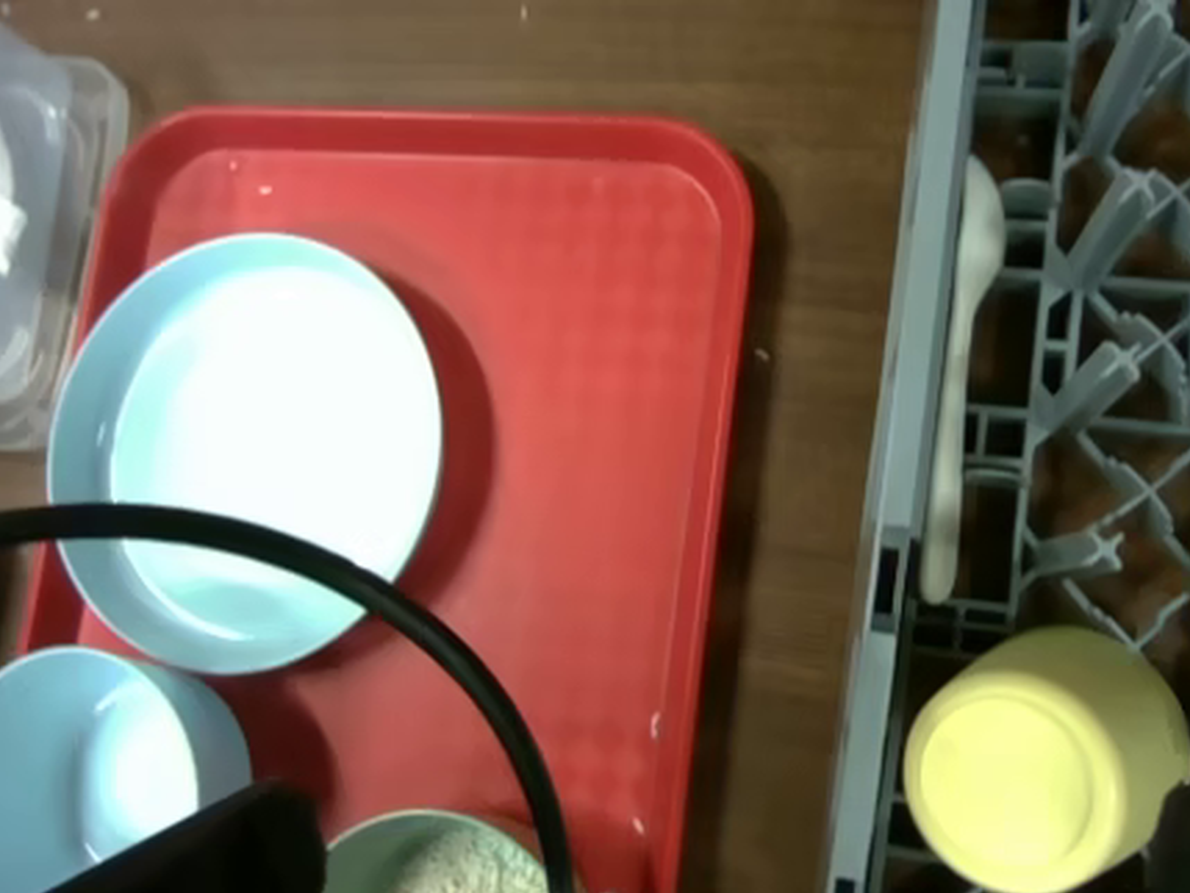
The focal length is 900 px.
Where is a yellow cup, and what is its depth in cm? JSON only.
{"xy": [1049, 752], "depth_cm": 22.7}
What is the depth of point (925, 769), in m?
0.24
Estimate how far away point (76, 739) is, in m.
0.38
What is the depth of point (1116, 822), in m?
0.22
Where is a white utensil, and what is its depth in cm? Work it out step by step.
Pixel: (944, 569)
Endpoints: (939, 604), (989, 174)
Apparent size = √((989 - 939)² + (604 - 174)²) = 433 px
Real size ≈ 15.0 cm
Depth = focal length · real size / apparent size = 900 · 15.0 / 433 = 31.2 cm
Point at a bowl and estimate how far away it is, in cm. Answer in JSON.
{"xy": [92, 747], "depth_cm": 38.3}
